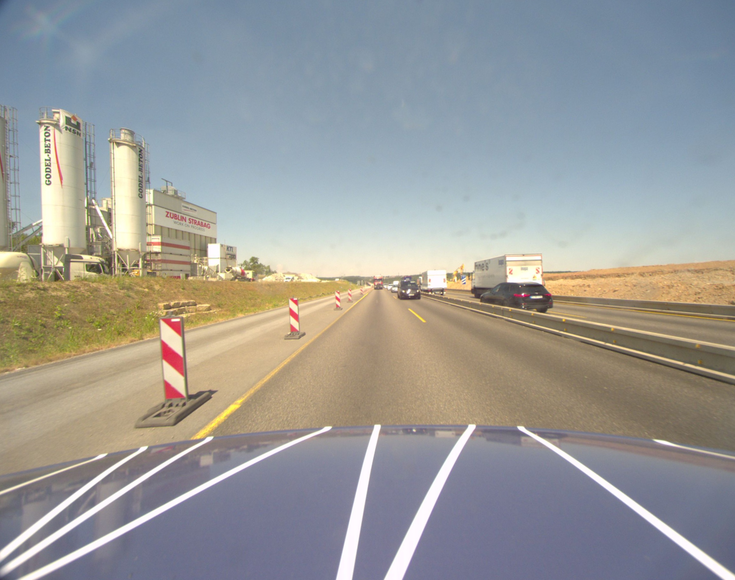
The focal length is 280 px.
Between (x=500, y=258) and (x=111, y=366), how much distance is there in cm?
2062

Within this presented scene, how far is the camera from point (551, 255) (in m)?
17.8

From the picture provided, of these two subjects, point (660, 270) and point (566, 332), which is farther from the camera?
point (660, 270)

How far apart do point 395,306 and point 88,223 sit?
113 ft

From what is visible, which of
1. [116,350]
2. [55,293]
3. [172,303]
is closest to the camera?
[116,350]

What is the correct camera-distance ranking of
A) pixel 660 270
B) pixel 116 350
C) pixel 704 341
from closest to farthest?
pixel 704 341 → pixel 116 350 → pixel 660 270

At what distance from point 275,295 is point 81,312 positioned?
20690mm

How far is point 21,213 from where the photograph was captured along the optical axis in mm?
28717

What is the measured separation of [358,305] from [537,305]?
13095mm

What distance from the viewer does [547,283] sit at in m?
17.8

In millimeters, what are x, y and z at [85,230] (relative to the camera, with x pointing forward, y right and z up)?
(29913, -28999, 6135)

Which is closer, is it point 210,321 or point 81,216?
point 210,321

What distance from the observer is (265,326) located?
12002mm

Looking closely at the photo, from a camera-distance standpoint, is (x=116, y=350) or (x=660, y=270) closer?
(x=116, y=350)

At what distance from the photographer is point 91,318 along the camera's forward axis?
468 inches

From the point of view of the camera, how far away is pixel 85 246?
29994 millimetres

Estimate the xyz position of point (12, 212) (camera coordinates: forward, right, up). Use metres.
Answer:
(28.43, -34.38, 7.58)

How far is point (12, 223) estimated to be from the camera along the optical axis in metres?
28.5

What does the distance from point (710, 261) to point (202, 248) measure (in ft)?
266

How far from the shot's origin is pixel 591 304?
15250 millimetres

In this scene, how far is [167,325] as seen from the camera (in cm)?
1427

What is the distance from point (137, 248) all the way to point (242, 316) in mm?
24733

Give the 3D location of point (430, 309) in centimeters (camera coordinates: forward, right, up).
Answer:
(1668, 381, -119)
